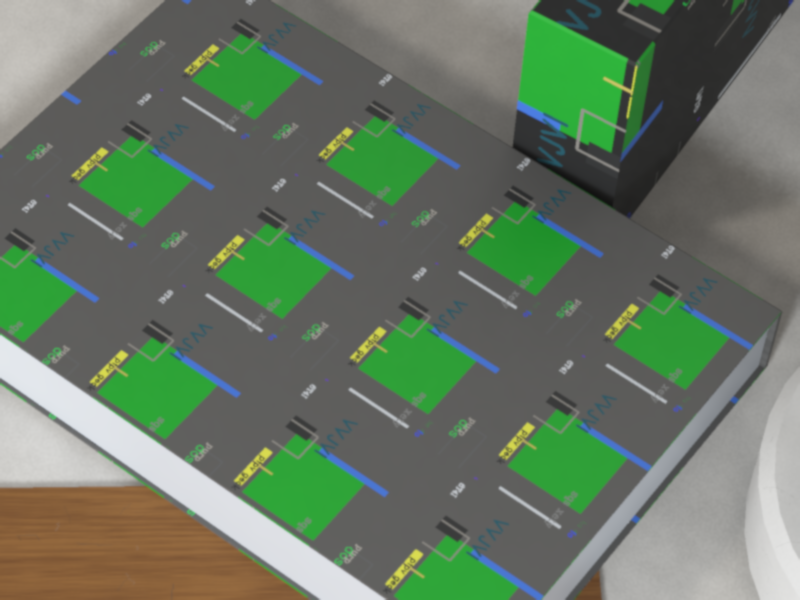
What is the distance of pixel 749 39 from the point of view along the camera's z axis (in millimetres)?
885

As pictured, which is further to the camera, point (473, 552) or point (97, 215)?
point (97, 215)

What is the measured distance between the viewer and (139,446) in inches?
30.72

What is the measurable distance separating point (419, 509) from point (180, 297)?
100 millimetres

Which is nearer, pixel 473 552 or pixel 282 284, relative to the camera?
pixel 473 552

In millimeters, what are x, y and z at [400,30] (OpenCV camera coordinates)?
(0, -90, 901)

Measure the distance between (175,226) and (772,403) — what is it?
0.620ft

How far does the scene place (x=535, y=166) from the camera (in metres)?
0.83

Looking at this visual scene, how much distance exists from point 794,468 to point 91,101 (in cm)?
24.6

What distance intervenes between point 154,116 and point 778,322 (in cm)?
20.2

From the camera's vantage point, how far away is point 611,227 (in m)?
0.82

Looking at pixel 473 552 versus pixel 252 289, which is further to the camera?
pixel 252 289

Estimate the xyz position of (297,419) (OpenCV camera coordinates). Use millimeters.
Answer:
(-29, 34, 772)

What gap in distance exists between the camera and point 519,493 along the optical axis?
76.1 cm

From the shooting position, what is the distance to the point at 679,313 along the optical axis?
2.623ft

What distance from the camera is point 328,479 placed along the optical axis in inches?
29.96

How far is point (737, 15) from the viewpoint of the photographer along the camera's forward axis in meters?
0.85

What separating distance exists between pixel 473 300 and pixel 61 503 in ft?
0.44

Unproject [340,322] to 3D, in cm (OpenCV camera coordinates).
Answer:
(-1.8, 0.7, 79.2)

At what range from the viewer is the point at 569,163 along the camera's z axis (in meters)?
0.83

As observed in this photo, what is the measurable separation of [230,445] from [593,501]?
0.10 meters
